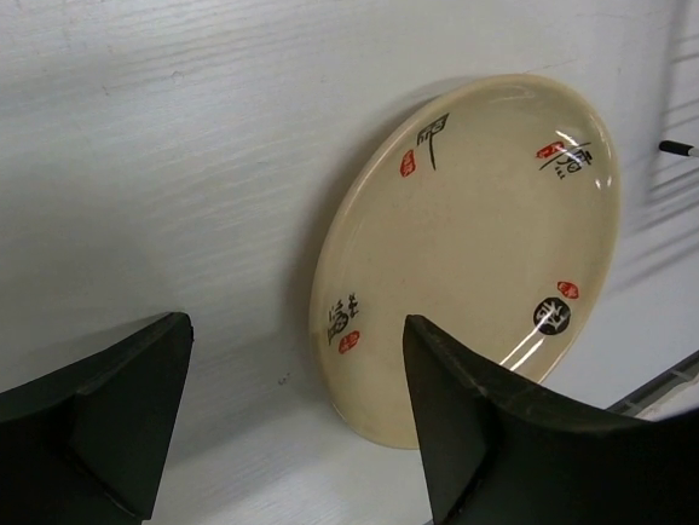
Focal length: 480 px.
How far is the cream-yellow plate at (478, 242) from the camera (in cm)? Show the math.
Real size ≈ 14.8 cm
Edges: (349, 426), (579, 95)
Apparent size = √((579 − 349)² + (426 − 95)²) = 403 px
Depth = focal length × real size / apparent size = 480 × 14.8 / 403 = 17.6 cm
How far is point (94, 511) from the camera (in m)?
0.086
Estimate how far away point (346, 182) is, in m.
0.161
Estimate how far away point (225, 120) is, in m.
0.136
